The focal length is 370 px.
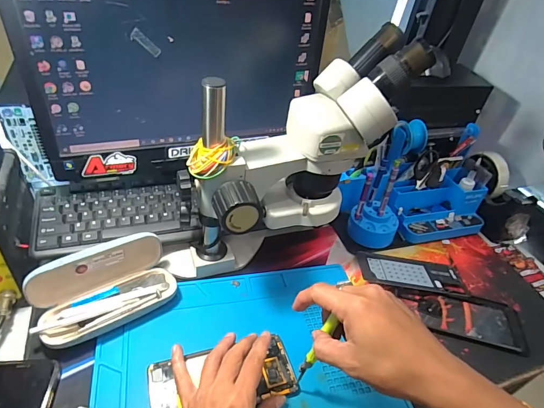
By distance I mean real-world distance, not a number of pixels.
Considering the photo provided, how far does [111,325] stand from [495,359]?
1.573 ft

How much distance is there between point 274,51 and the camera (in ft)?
1.630

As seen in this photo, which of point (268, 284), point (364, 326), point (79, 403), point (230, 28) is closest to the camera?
point (364, 326)

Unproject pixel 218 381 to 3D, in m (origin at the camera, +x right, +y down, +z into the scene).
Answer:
(-0.053, 0.173, 0.351)

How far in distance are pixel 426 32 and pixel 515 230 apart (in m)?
0.370

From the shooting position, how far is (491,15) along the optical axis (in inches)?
27.11

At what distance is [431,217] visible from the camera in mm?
634

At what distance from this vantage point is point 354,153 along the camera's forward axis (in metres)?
0.431

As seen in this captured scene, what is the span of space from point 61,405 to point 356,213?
1.490 ft

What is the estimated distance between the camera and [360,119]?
39.6 centimetres

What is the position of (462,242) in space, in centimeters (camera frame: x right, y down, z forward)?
(32.2, 6.5, 63.0)

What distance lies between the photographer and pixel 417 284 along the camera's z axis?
1.745 feet

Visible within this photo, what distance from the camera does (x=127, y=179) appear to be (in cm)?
56.2

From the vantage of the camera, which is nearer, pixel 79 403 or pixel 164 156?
pixel 79 403

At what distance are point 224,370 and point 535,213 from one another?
179.5 centimetres

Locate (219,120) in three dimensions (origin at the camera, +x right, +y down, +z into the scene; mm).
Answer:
(-56, -88, 388)

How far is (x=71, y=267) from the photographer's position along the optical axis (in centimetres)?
43.0

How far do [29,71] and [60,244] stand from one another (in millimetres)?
208

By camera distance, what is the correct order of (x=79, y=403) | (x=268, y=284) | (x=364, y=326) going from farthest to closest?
1. (x=268, y=284)
2. (x=79, y=403)
3. (x=364, y=326)

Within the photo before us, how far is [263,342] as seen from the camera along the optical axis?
0.385 m

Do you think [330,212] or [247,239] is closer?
[330,212]

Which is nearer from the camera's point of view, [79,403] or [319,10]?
[79,403]

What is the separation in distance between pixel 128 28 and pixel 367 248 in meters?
0.451
